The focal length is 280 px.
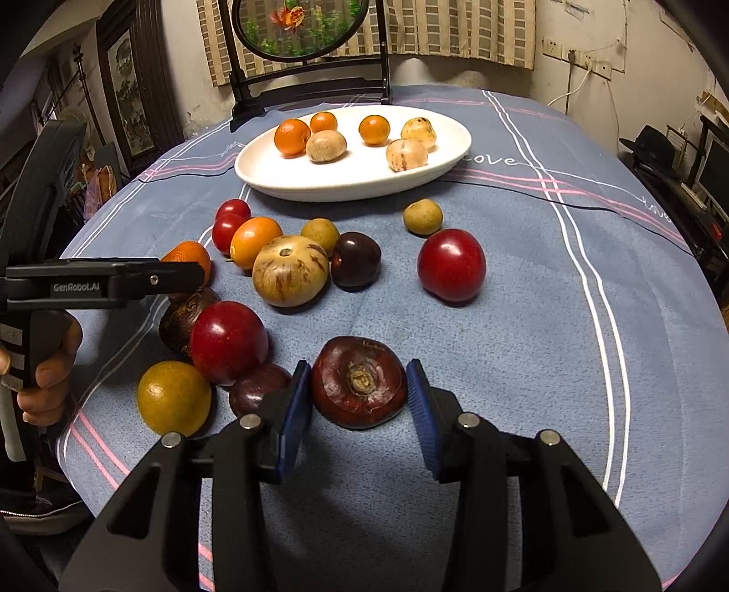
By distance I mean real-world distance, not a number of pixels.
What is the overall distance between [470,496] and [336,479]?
0.068 m

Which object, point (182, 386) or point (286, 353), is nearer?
point (182, 386)

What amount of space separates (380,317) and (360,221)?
0.300 ft

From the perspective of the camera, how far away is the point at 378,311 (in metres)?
0.153

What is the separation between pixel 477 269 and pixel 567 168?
0.254 metres

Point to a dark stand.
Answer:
(300, 27)

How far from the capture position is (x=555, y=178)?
8.77 inches

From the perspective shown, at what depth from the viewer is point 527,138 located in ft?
0.974

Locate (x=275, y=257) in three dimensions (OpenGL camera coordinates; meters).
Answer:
(-0.046, 0.022, -0.147)

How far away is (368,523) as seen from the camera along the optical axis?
8.4 cm

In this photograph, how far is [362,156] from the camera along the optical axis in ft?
0.912

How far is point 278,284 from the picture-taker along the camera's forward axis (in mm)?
141

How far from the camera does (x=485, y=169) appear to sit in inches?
9.60

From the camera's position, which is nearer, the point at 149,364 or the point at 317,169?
the point at 149,364

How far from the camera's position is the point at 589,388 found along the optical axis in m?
0.103

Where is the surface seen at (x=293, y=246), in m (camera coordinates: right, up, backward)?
(-0.038, 0.029, -0.154)

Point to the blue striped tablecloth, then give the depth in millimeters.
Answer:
(523, 318), 138 millimeters

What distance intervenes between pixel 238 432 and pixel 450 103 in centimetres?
57.5
